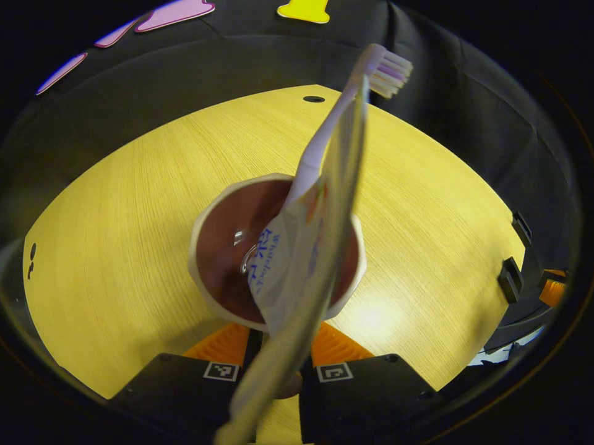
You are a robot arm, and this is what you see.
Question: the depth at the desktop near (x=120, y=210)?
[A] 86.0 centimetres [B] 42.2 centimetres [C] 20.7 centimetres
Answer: C

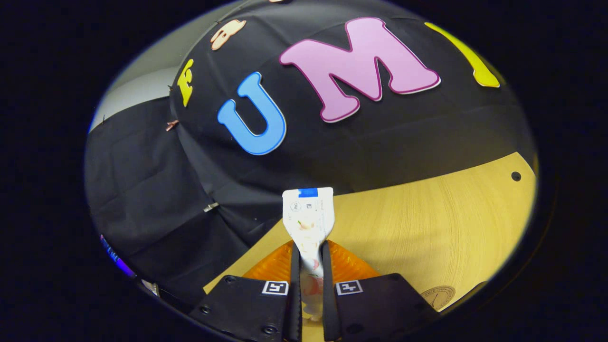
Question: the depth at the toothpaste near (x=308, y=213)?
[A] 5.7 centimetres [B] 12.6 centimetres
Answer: B

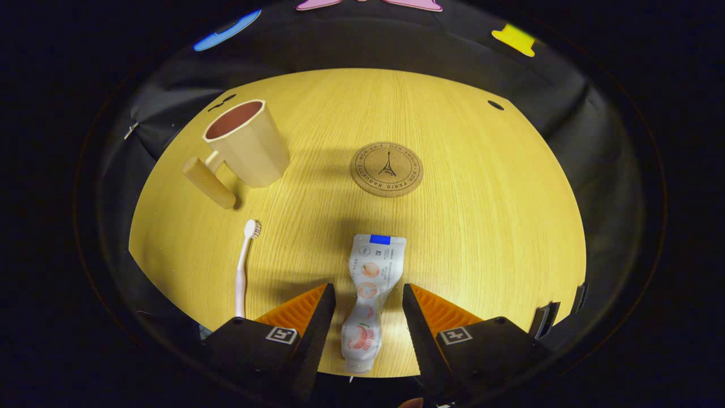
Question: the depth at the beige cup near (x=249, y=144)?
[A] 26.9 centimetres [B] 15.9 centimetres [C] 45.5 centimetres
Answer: B

